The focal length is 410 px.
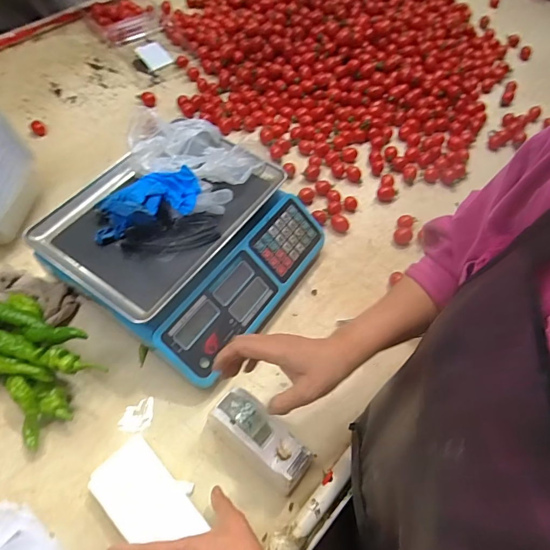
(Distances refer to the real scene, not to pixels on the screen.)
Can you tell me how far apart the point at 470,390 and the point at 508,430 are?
37mm

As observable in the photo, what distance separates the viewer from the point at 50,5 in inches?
42.34

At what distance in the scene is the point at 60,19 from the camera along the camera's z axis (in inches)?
42.62

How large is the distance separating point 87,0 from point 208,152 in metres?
0.88

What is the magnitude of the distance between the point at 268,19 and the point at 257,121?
0.989ft

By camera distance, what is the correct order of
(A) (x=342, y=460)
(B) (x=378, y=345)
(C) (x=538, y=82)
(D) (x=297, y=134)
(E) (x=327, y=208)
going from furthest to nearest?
(C) (x=538, y=82) > (D) (x=297, y=134) > (E) (x=327, y=208) > (A) (x=342, y=460) > (B) (x=378, y=345)

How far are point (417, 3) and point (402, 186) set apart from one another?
2.060 ft

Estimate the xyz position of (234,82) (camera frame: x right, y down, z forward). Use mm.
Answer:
(-96, -457, 968)

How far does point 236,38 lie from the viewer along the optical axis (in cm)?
99.8

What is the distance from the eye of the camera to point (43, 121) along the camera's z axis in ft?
2.90

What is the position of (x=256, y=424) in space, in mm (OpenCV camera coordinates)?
(-22, 183, 500)

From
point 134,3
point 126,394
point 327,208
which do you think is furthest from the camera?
point 134,3

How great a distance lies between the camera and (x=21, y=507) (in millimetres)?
498

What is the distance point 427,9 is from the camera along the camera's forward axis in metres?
1.09

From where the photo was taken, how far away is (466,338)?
289 mm

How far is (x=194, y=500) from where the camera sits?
0.51m

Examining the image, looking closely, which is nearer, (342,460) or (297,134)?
(342,460)

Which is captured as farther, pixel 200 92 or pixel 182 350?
pixel 200 92

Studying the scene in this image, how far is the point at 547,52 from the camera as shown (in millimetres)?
1079

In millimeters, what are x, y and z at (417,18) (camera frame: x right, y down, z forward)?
(363, -656, 1044)

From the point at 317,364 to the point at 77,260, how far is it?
364 mm

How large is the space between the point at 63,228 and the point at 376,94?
717 millimetres
